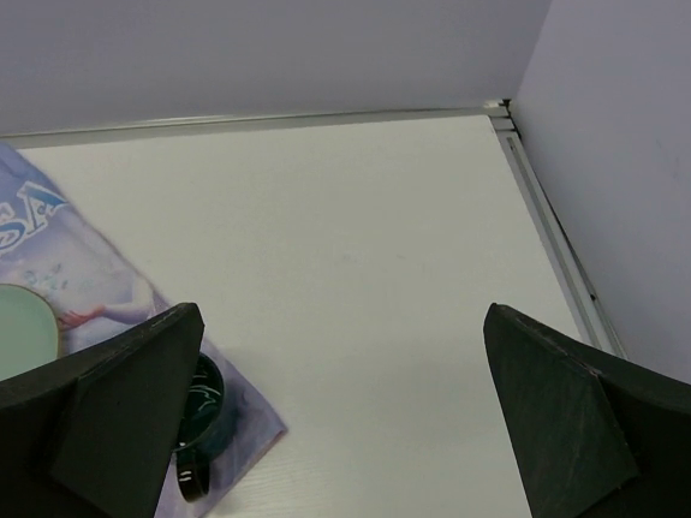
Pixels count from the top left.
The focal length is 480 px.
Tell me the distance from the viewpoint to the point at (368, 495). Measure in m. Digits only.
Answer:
0.428
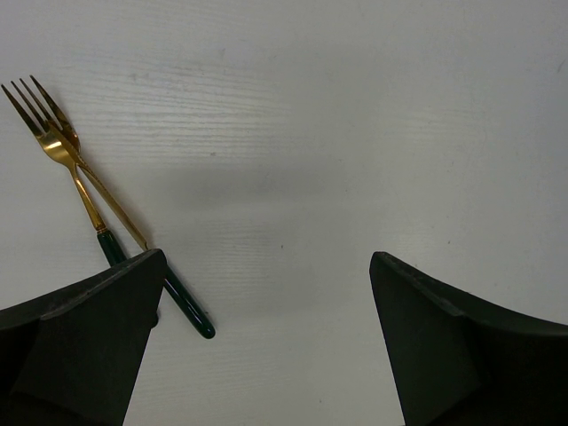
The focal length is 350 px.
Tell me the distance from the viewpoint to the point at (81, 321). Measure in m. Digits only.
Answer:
0.088
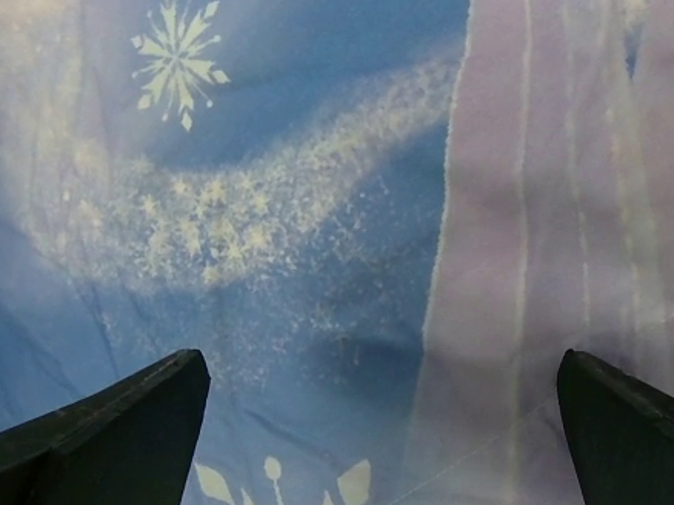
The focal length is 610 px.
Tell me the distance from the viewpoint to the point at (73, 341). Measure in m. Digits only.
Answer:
0.255
